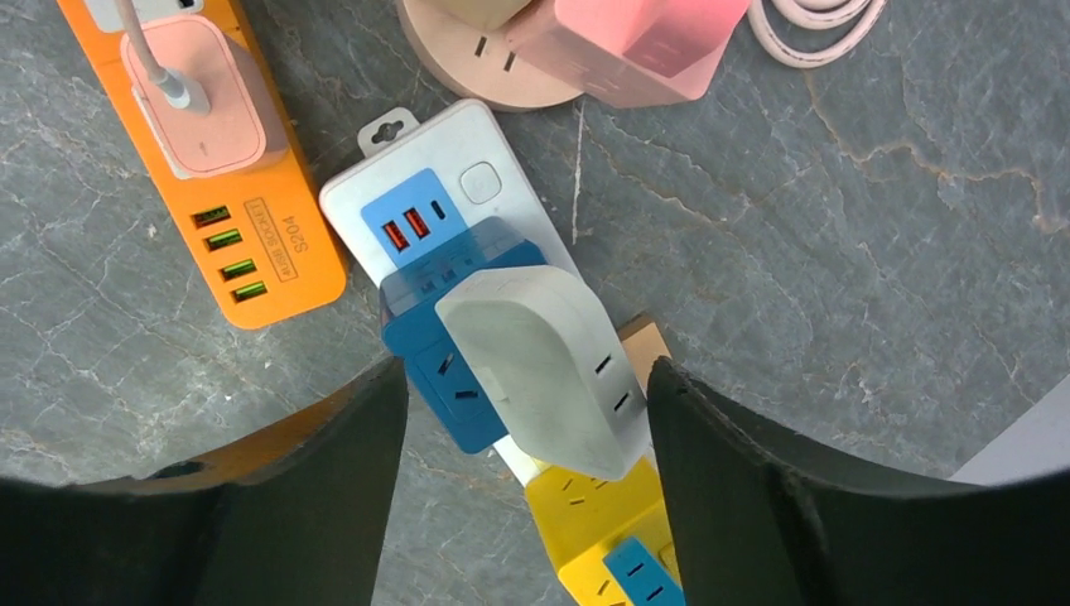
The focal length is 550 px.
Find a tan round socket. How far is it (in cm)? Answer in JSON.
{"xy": [480, 63], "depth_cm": 21.4}
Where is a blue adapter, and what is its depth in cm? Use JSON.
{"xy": [443, 368], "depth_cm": 18.1}
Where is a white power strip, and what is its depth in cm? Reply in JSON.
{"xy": [443, 153], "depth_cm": 21.9}
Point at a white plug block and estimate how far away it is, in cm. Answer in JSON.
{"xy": [544, 368], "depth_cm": 14.4}
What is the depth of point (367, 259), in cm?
22.2
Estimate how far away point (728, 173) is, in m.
0.290
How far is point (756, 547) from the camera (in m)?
0.078
